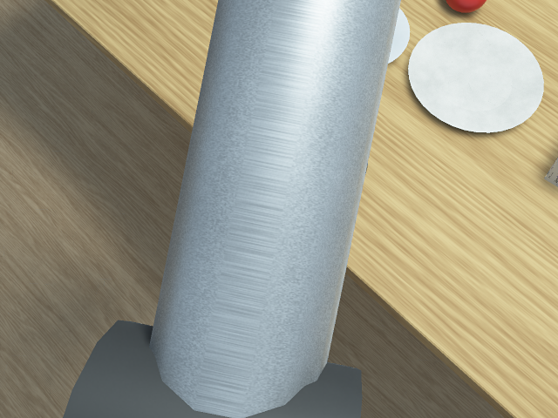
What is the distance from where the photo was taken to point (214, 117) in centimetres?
24.8

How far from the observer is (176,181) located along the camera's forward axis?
157.0cm

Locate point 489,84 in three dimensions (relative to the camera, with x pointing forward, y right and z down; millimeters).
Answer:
(945, 335, -199)

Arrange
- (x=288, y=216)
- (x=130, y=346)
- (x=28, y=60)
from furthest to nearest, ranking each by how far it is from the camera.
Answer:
1. (x=28, y=60)
2. (x=130, y=346)
3. (x=288, y=216)

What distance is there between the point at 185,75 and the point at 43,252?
76.2 centimetres

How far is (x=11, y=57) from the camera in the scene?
173.4 centimetres

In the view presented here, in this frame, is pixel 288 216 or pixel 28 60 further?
pixel 28 60

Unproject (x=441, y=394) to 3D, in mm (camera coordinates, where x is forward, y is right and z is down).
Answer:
(1351, 370, 421)

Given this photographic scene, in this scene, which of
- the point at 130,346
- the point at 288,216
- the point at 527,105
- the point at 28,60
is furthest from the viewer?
the point at 28,60

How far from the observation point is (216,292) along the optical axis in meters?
0.240

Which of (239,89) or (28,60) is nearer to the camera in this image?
(239,89)

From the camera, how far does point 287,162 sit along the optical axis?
0.780 ft

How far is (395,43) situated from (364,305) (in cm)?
68.6

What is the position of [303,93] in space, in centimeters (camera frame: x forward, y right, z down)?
(23.7, 1.0, -4.6)

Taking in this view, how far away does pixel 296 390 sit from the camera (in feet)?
0.821

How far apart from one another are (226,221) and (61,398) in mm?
1268

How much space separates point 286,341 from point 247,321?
1.9cm

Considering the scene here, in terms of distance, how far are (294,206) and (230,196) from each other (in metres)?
0.026

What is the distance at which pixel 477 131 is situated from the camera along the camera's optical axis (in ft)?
2.938

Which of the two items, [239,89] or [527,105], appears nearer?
[239,89]

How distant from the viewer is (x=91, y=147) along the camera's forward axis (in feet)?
5.284

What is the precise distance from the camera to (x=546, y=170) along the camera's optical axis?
88.6 cm

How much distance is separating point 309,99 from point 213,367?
115 millimetres
